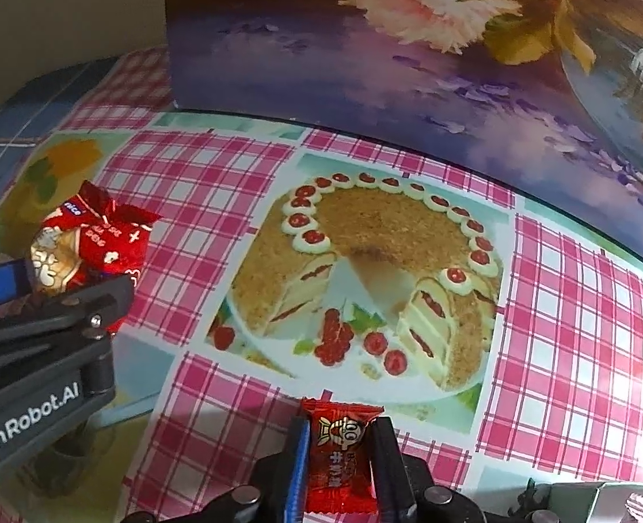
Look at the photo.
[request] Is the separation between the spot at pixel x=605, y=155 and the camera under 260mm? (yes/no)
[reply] Yes.
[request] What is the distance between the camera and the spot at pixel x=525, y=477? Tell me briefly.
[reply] Close to 103mm.
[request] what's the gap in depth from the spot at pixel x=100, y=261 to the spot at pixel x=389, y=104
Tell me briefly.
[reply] Looks like 56mm.
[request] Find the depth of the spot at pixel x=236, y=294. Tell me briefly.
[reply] Its depth is about 148mm.
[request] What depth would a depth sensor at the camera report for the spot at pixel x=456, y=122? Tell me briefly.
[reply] 168mm or so.
